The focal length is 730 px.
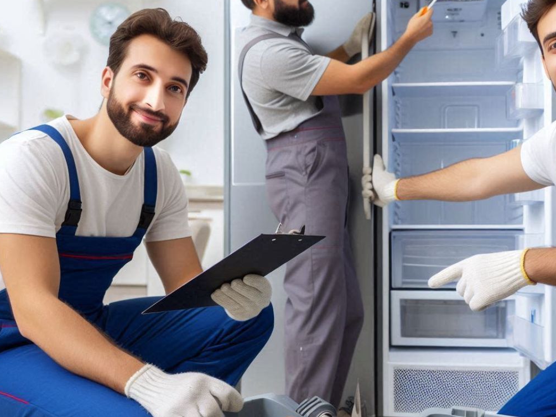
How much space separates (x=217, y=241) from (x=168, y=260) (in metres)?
2.54

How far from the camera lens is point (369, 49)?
2442mm

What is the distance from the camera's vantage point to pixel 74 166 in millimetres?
1510

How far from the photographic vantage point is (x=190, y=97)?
15.7 feet

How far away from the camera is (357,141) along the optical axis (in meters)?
2.41

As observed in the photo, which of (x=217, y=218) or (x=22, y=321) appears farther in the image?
(x=217, y=218)

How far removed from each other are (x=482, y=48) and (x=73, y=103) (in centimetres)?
290

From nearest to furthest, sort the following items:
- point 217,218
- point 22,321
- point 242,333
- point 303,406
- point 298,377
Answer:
1. point 303,406
2. point 22,321
3. point 242,333
4. point 298,377
5. point 217,218

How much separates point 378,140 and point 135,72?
42.5 inches

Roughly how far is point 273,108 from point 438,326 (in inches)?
42.1

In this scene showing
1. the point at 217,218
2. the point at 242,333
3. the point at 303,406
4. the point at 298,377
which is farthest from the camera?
the point at 217,218

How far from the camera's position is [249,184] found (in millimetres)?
2495

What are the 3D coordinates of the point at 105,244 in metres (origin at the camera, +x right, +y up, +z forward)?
(-0.36, -0.08, 1.57)

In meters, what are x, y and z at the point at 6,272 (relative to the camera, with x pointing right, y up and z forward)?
(-0.50, -0.12, 1.40)

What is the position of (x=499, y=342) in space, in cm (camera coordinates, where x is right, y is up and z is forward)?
(78, -47, 253)

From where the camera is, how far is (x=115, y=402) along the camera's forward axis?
1316 mm

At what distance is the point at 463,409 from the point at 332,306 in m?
1.02

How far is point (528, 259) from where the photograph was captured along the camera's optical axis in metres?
1.26

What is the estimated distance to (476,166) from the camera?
5.95 feet

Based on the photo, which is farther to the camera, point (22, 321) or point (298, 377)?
point (298, 377)

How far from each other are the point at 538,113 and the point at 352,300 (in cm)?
85

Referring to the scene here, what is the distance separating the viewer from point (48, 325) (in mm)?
1354
